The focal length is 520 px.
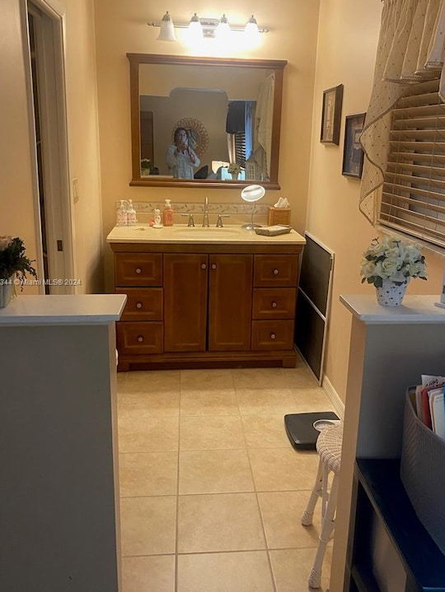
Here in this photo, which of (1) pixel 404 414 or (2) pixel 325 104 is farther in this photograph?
(2) pixel 325 104

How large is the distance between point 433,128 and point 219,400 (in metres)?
1.95

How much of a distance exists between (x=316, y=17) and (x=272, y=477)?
301 centimetres

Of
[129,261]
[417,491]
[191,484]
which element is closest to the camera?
[417,491]

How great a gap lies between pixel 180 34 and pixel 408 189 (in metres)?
2.20

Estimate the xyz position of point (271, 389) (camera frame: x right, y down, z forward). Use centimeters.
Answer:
(31, 59, 334)

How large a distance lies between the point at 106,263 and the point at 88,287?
1.86 ft

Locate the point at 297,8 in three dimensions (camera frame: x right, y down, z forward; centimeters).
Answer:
(51, -198, 351)

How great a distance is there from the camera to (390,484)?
4.50 ft

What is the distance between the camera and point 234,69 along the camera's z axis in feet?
11.8

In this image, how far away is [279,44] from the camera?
358 cm

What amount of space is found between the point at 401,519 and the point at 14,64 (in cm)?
186

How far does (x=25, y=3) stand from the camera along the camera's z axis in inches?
74.5

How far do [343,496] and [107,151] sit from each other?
290cm

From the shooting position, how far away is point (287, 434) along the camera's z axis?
9.24 ft

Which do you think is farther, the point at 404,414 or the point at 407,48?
the point at 407,48

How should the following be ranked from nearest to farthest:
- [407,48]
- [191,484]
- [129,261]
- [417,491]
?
[417,491] → [407,48] → [191,484] → [129,261]

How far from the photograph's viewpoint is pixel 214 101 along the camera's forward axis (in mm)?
3627

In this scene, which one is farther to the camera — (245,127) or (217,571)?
(245,127)

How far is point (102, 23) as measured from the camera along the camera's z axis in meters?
3.46

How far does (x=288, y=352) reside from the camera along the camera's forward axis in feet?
11.8

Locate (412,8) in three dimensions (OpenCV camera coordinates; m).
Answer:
(0.69, -1.05, 1.85)

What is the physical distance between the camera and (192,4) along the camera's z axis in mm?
3458
